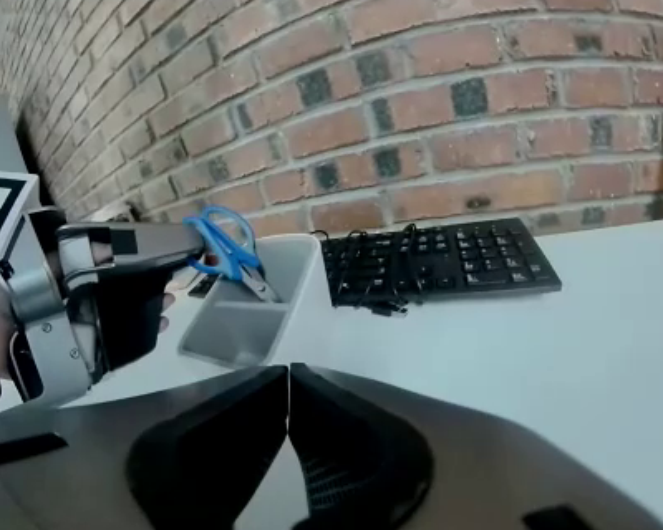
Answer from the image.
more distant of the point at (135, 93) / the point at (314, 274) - The point at (135, 93).
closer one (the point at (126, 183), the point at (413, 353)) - The point at (413, 353).
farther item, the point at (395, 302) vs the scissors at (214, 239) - The point at (395, 302).
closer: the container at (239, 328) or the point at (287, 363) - The point at (287, 363).
